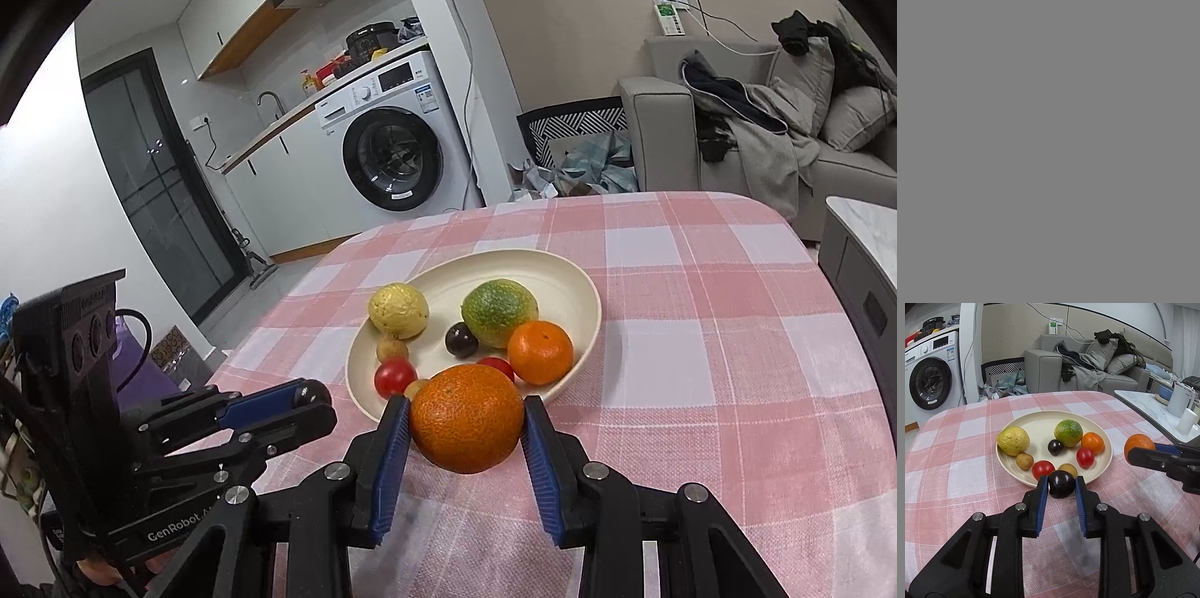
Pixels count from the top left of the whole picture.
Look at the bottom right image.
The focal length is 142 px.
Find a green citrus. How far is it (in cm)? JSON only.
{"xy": [1069, 433], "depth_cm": 22.5}
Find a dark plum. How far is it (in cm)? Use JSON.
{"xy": [1061, 487], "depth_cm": 11.0}
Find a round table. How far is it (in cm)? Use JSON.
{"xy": [950, 482], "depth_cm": 17.0}
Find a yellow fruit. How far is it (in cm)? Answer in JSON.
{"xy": [1013, 444], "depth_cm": 20.0}
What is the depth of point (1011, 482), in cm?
19.3
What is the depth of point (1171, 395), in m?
0.717
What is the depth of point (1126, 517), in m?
0.072
